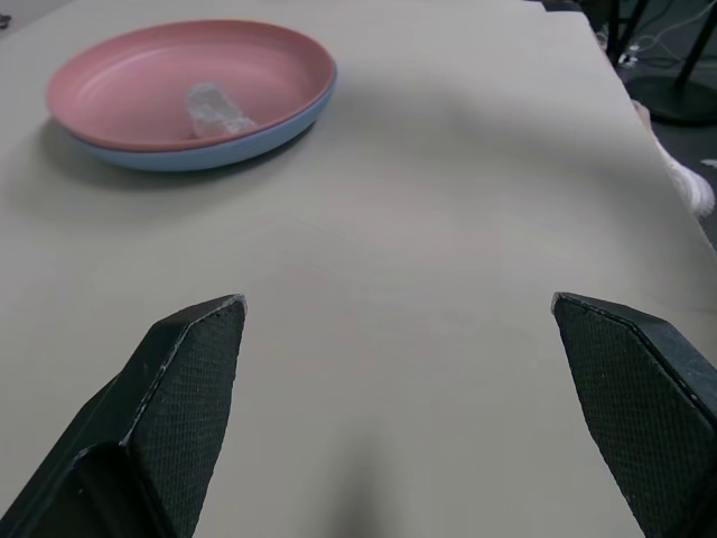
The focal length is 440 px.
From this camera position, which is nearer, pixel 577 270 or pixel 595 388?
pixel 595 388

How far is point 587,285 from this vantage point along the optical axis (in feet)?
0.660

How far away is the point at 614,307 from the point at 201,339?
0.077m

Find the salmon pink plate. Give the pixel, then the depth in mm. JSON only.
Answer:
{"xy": [134, 79], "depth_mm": 347}

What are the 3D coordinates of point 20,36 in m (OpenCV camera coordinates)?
(-0.359, -0.252, 0.466)

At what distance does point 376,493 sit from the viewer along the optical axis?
0.142m

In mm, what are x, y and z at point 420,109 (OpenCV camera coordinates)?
(47, -119, 321)

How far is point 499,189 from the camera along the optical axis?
25.4 centimetres

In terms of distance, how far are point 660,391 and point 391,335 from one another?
122 mm

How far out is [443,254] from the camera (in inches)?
8.55

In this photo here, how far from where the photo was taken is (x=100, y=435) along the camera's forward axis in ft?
0.183

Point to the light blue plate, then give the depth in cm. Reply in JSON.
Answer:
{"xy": [201, 155], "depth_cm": 25.2}

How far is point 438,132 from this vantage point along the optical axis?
0.299 metres

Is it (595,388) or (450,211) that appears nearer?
(595,388)

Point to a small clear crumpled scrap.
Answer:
(219, 109)

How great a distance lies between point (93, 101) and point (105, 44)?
0.060 meters

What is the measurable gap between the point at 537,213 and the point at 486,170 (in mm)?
46

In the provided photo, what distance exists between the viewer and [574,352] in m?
0.092

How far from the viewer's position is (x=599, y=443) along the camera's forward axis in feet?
0.273

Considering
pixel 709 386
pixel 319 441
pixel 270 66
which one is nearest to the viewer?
pixel 709 386
